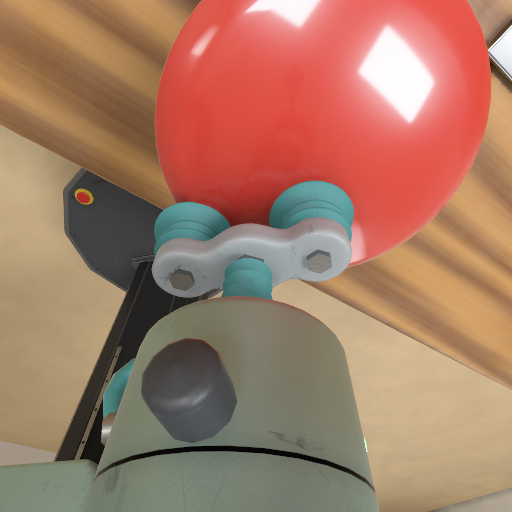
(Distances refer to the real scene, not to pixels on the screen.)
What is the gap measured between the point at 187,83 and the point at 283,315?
0.079 metres

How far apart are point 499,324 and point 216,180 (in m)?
0.441

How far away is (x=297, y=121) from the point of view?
107mm

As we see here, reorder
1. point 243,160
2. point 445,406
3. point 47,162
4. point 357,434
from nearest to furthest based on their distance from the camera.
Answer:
point 357,434, point 243,160, point 47,162, point 445,406

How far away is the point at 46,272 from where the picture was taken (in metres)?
1.414

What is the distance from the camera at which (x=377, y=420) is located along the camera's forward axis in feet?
7.397

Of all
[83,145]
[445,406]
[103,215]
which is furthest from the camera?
[445,406]

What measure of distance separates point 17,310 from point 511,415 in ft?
9.839

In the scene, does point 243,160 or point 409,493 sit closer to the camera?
point 243,160

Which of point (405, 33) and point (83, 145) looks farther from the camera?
point (83, 145)

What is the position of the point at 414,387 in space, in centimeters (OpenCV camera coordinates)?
(94.8, 78.6, 198.2)

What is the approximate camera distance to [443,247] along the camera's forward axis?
334 mm

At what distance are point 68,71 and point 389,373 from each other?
204.2cm

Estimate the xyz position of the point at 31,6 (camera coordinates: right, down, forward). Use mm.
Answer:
(-144, -160, 213)

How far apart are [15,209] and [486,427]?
3042 millimetres

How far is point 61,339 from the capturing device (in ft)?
5.606

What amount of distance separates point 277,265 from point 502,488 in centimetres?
435.9

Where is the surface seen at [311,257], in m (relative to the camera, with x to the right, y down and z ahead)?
(0.018, 0.000, 0.108)

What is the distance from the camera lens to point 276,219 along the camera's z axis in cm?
12.8

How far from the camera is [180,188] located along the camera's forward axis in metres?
0.127

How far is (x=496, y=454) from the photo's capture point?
2.606 metres

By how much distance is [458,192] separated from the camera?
295mm

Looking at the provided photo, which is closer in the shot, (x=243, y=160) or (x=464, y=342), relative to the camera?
(x=243, y=160)
